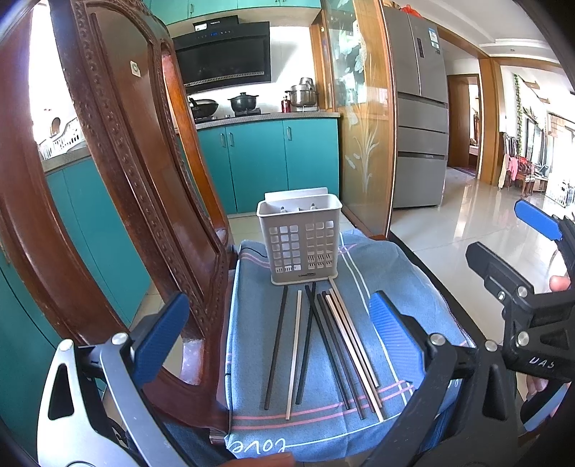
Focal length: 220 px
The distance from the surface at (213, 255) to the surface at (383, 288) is 32.4 centimetres.
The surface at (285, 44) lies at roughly 159.6 centimetres from the camera.
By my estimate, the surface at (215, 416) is 16.8 centimetres from the camera.
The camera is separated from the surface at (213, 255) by 35.9 centimetres.
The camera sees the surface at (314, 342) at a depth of 31.2 centimetres.
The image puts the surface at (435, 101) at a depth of 130.5 centimetres.
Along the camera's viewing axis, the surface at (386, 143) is 97.1 centimetres out.
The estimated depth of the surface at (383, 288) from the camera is 38.7 centimetres.
